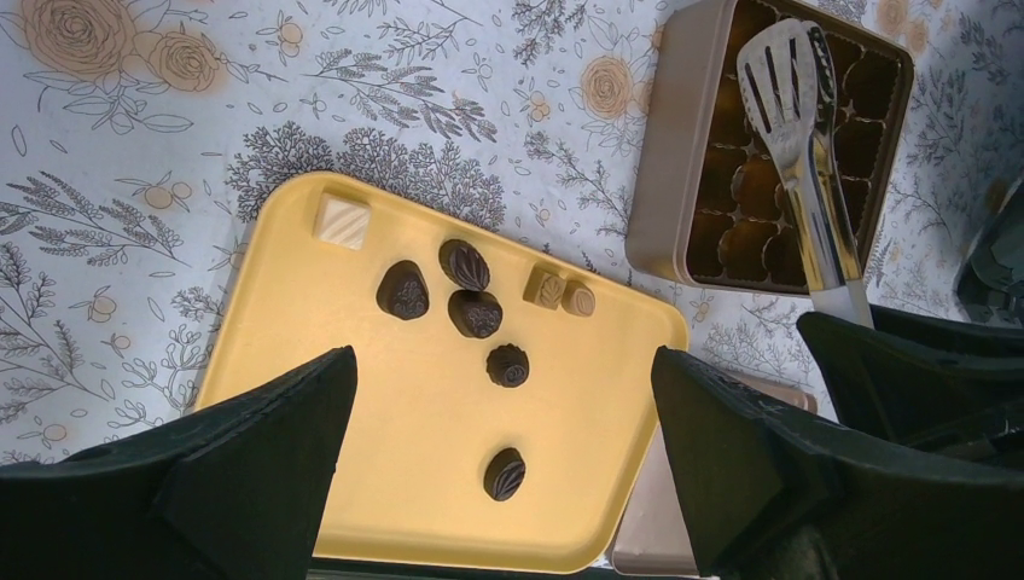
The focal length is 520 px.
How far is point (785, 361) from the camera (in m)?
0.467
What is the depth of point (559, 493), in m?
0.392
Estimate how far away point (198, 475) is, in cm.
7.3
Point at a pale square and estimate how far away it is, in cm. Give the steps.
Location: (341, 220)
Endpoints: (318, 216), (367, 230)
Size in the image = sqrt((367 - 318)^2 + (230 - 216)^2) = 51 px
True size: about 2.6 cm
Depth = focal length * true size / size in the image = 520 * 2.6 / 51 = 26.5 cm
